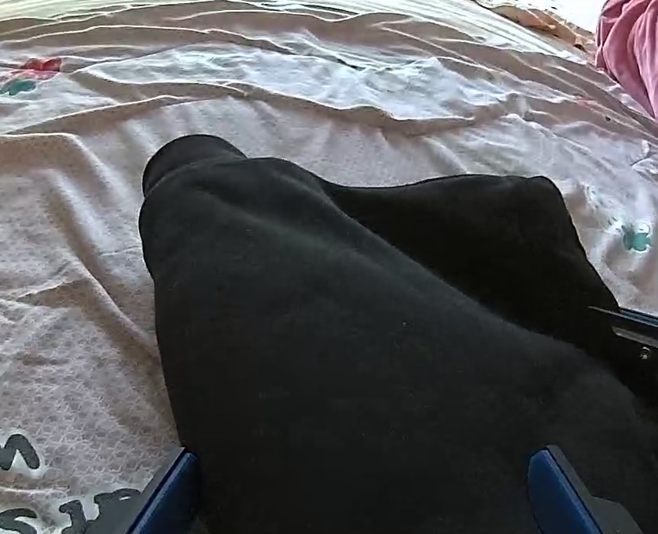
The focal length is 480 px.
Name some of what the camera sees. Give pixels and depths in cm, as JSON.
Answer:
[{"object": "black fleece garment", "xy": [364, 383], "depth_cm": 11.9}]

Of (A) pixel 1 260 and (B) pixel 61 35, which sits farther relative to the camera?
(B) pixel 61 35

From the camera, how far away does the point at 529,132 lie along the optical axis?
36.8 cm

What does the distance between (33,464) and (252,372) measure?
9.4 centimetres

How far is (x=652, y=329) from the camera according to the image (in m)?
0.146

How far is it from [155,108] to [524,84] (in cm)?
37.2

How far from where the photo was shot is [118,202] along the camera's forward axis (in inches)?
9.24

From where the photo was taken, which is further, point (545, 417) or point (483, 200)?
point (483, 200)

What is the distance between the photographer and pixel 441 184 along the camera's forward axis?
0.196 metres

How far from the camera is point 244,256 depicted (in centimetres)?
14.3

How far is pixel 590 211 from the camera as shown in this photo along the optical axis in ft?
0.979

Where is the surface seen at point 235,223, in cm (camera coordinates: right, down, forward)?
(-3.1, -1.5, 15.5)

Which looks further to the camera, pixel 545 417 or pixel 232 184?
pixel 232 184

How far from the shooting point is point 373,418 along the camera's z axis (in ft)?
0.369

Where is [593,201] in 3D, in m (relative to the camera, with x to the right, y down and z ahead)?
(0.191, -0.054, 0.309)

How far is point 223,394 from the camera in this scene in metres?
0.118

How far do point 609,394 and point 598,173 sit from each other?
28.8 centimetres

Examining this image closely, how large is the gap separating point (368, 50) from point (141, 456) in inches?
16.66
